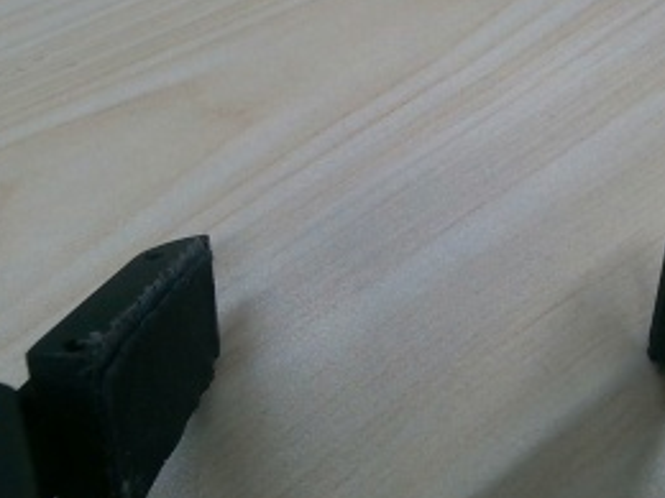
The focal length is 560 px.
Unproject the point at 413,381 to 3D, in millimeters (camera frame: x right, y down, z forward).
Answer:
(15, 25, 105)

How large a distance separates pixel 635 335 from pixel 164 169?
0.108 metres

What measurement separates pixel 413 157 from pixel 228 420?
0.069 m

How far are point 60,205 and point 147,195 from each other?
1.9cm

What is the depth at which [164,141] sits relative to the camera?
13.5 cm

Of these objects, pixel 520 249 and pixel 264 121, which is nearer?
pixel 520 249

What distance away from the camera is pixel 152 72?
0.145 m

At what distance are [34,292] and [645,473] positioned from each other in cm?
12.3

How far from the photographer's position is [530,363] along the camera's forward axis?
0.104 m

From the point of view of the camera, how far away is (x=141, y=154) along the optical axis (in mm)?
134

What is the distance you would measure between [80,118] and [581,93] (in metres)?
0.124

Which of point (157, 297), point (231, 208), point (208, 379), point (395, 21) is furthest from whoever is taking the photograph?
point (395, 21)

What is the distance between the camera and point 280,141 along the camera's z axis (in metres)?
0.132

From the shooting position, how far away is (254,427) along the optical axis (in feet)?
0.342

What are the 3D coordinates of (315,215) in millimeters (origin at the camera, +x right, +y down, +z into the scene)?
(-3, -7, 122)

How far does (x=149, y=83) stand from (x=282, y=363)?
0.082 m

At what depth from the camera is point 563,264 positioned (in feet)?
0.368

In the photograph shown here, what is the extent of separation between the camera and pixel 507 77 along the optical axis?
0.135 meters

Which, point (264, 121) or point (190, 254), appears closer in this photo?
point (190, 254)

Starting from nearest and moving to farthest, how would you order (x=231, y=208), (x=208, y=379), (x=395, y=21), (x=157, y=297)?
1. (x=157, y=297)
2. (x=208, y=379)
3. (x=231, y=208)
4. (x=395, y=21)

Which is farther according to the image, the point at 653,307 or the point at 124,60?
the point at 124,60

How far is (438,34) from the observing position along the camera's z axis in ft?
0.472

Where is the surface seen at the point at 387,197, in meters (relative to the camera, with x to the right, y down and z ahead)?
(0.013, -0.011, 0.123)
